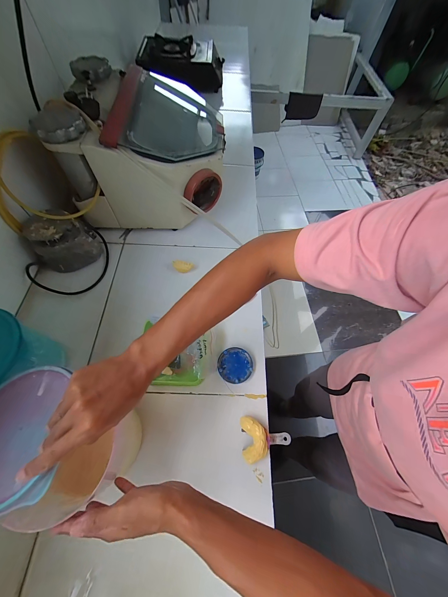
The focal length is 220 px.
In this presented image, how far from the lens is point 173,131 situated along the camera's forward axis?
779mm

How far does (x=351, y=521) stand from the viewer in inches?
48.74

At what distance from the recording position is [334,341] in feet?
4.436

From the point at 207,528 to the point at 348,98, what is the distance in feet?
8.682

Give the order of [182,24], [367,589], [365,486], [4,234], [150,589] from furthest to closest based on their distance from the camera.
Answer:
[182,24]
[4,234]
[365,486]
[150,589]
[367,589]

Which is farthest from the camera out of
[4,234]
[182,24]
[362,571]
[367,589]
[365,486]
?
[182,24]

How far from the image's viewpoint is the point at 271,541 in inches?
10.12

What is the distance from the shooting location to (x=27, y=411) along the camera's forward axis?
1.026ft

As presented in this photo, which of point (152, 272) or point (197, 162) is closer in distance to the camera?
point (197, 162)

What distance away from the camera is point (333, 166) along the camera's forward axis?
2134 millimetres

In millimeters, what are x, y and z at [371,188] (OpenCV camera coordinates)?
(1336, -1002, 2033)

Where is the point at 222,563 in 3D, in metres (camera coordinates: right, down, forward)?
(-0.002, 0.281, 0.237)

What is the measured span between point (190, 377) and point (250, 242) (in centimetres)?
30.7

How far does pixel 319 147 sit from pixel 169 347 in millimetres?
2703

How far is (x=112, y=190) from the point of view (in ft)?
1.804

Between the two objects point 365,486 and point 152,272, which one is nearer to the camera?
point 365,486

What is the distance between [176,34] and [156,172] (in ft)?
6.831

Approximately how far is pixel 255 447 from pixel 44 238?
63.4cm

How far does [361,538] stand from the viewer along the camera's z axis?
1188 millimetres

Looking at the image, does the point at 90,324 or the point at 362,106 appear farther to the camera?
the point at 362,106

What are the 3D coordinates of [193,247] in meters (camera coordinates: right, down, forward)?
(-0.091, -0.151, 0.660)

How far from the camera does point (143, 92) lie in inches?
26.97

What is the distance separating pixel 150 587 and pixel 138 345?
1.307ft
